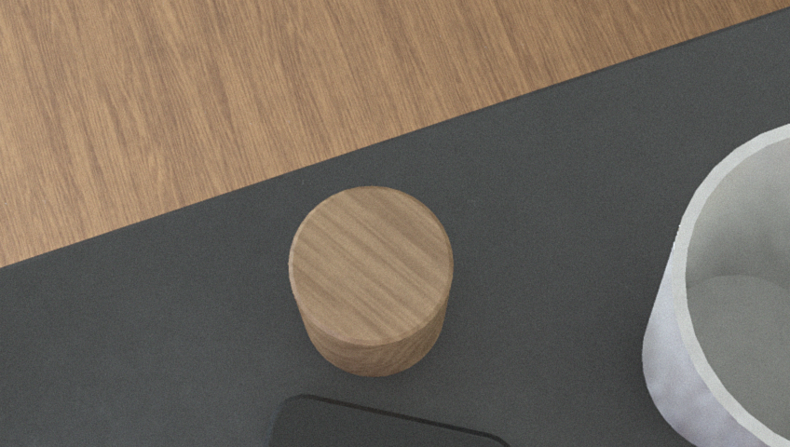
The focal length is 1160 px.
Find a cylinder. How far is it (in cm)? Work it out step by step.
Position in the image: (372, 279)
Endpoints: (291, 281), (451, 281)
Size in pixels = 451 − 291 = 160 px
Actual size ≈ 4.1 cm
Depth = focal length × actual size ÷ size in pixels = 1160 × 4.1 ÷ 160 = 29.7 cm
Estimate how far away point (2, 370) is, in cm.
33.7
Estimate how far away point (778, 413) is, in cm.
33.0
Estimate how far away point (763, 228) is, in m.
0.31
